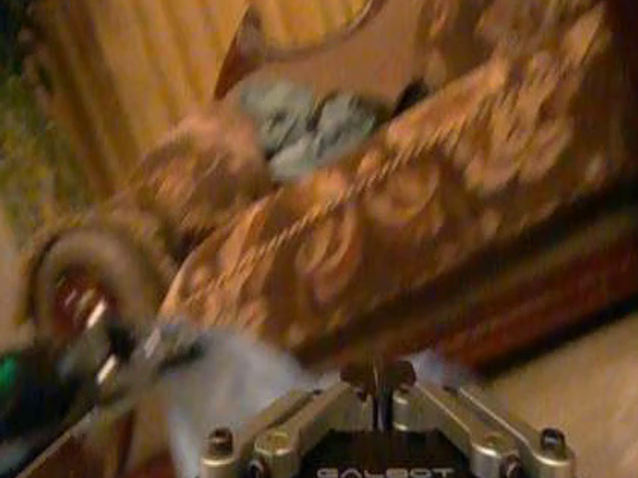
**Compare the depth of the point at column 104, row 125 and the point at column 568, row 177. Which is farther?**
point at column 104, row 125

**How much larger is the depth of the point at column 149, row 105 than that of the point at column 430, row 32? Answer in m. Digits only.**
1.2

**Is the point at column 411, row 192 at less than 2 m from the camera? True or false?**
True.

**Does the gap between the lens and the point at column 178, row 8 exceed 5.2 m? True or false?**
False.

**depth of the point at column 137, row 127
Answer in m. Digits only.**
2.7

